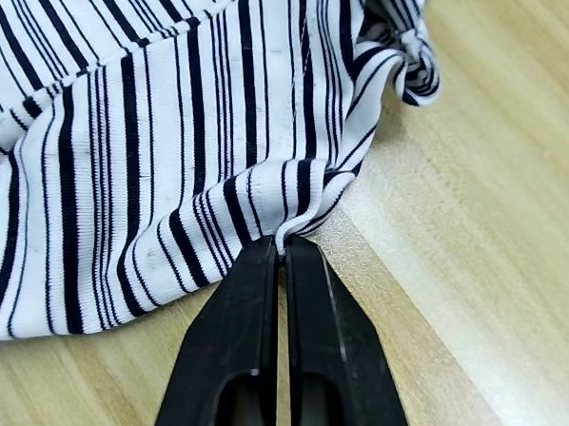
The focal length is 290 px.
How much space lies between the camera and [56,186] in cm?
11.1

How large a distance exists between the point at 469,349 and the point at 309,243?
0.074 m

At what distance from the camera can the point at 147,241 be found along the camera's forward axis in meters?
0.106

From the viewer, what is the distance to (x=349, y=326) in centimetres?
5.9

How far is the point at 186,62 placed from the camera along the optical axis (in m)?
0.118

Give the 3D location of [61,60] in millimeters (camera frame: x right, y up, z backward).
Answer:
(-94, 64, -124)

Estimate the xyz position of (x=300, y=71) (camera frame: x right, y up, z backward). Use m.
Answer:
(0.006, 0.053, -0.110)

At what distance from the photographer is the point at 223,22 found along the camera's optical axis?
11.8 centimetres

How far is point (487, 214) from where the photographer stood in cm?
11.3

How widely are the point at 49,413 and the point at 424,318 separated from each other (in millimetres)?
148

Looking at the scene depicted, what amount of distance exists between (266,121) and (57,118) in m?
0.083

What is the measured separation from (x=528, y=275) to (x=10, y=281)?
0.198 metres

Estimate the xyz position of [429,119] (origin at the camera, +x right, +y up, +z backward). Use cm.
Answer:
(5.8, 3.7, -11.6)

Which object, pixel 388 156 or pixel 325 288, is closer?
pixel 325 288

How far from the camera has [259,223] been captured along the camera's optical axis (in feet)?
0.333

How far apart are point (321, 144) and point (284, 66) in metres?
0.033

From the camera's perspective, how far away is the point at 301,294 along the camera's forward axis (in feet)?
0.216

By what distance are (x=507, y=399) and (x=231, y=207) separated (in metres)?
0.121

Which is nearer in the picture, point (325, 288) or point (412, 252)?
point (325, 288)

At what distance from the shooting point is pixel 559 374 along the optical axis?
0.333 ft
